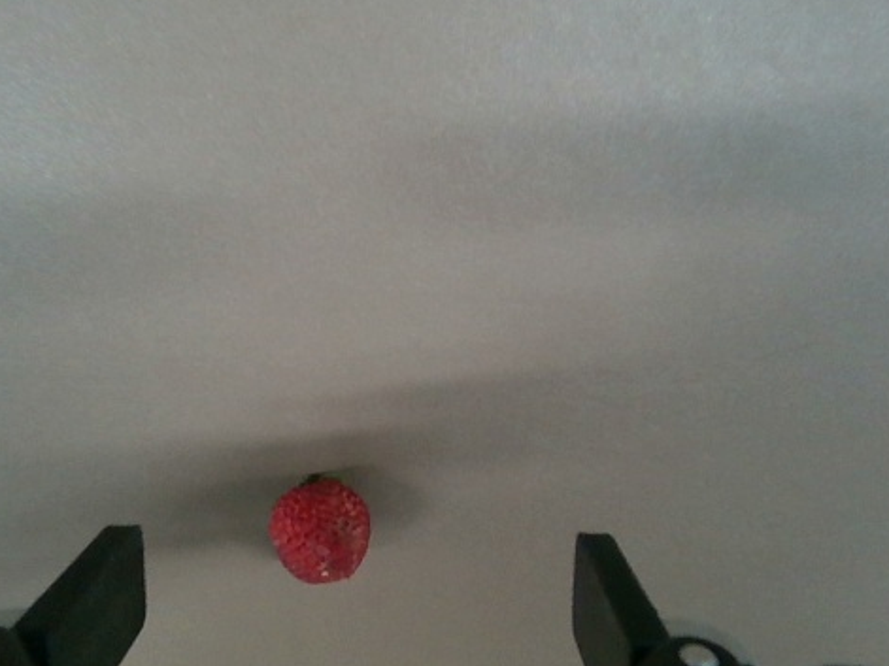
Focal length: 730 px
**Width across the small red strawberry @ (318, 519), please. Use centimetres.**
3 cm

